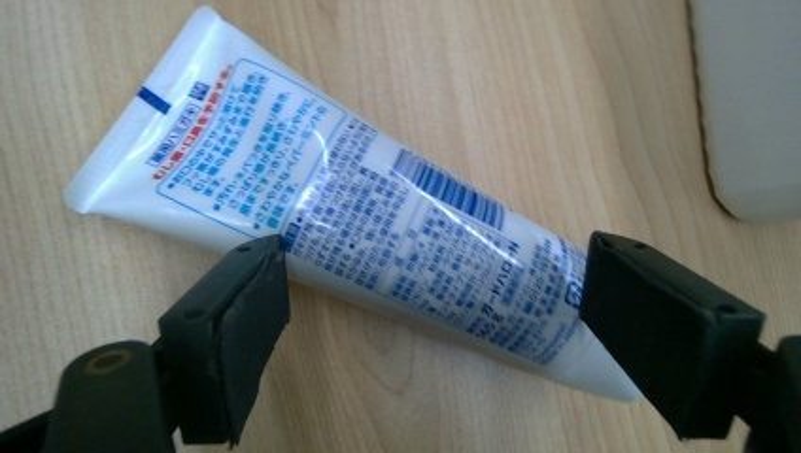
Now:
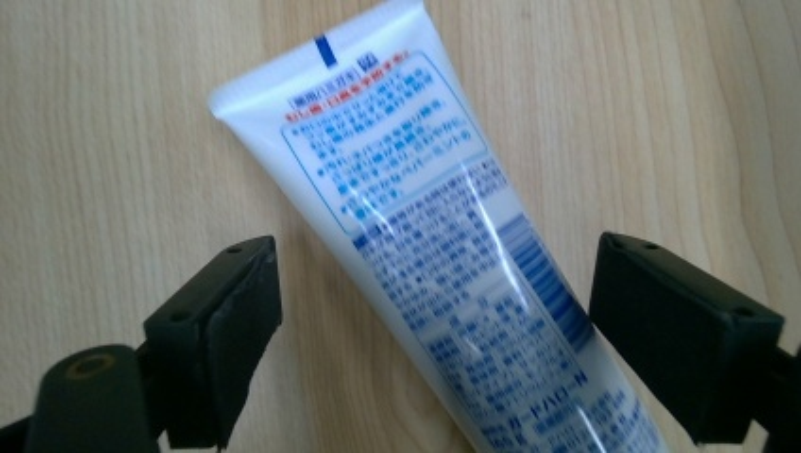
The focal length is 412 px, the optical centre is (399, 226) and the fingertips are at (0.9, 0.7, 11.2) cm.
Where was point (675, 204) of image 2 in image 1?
[571, 150]
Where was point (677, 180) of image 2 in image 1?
[570, 130]
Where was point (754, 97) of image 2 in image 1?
[617, 63]
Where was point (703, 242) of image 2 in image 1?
[596, 180]
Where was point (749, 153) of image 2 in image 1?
[620, 107]
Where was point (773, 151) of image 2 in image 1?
[636, 106]
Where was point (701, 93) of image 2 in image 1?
[579, 59]
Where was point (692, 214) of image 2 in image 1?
[585, 158]
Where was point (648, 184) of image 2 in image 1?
[548, 134]
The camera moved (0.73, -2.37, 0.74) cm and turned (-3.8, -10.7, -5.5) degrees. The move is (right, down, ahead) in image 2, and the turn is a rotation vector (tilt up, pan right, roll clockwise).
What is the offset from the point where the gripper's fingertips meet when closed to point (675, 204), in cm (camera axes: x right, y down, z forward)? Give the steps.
Same point in image 1: (571, 150)
Lens distortion: small
Corrected for the turn = (571, 150) rotated by (3.8, 10.7, 5.5) degrees = (683, 135)
Shift in y = 135 - 204 = -69 px
Pixels from centre = 135 - 226 = -91 px
Depth = (focal length * move down - pixels from centre * move ahead) / shift = (412 * (-2.37) - (-91) * 0.74) / (-69) = (-976.44 - (-67.34)) / (-69) = -909.1 / (-69) = 13.2 cm
Right of the camera = (x - centre x) * depth / focal length = (675 - 399) * 13.2 / 412 = 8.8 cm
Down from the camera = (y - centre y) * depth / focal length = (204 - 226) * 13.2 / 412 = -0.7 cm
From the fingertips = (right, down, depth) - fingertips = (8.8, -0.7, 13.2) - (0.9, 0.7, 11.2) = (7.9, -1.4, 2.0) cm
Is that point where the fingertips would close? no
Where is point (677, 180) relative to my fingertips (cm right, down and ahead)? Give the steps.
Same point in image 1: (570, 130)
Lens distortion: small
Corrected for the turn = (570, 130) rotated by (3.8, 10.7, 5.5) degrees = (685, 112)
Shift in y = 112 - 180 = -68 px
Pixels from centre = 112 - 226 = -114 px
Depth = (focal length * move down - pixels from centre * move ahead) / shift = (412 * (-2.37) - (-114) * 0.74) / (-68) = (-976.44 - (-84.36)) / (-68) = -892.08 / (-68) = 13.1 cm
Right of the camera = (x - centre x) * depth / focal length = (677 - 399) * 13.1 / 412 = 8.8 cm
Down from the camera = (y - centre y) * depth / focal length = (180 - 226) * 13.1 / 412 = -1.5 cm
From the fingertips = (right, down, depth) - fingertips = (8.8, -1.5, 13.1) - (0.9, 0.7, 11.2) = (7.9, -2.2, 1.9) cm
Is that point where the fingertips would close? no
